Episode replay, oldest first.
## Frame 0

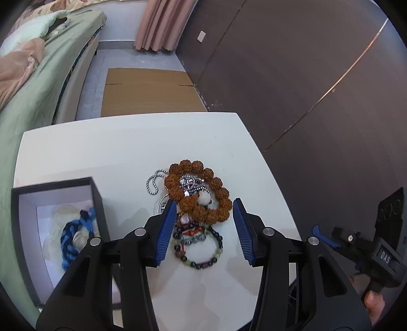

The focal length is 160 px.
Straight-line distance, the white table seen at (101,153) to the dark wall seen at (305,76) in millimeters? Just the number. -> 701
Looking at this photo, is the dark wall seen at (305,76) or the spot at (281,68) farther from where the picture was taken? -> spot at (281,68)
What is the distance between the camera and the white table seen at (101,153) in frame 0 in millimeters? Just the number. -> 181
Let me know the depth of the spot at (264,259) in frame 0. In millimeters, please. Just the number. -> 65
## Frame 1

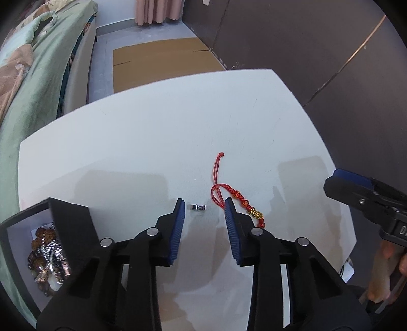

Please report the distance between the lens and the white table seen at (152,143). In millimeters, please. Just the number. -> 149
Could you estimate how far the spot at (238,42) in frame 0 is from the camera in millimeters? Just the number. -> 699
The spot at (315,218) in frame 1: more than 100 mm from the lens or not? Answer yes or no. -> yes
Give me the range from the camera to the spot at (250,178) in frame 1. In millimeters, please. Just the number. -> 157
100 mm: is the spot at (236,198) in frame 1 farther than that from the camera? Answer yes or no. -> yes
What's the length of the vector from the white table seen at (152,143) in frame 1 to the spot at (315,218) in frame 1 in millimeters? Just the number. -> 217
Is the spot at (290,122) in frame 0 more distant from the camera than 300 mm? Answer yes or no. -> yes
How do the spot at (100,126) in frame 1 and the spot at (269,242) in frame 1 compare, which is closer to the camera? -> spot at (269,242) in frame 1
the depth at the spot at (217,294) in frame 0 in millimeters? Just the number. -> 147
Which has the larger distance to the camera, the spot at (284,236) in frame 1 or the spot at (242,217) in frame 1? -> spot at (284,236) in frame 1
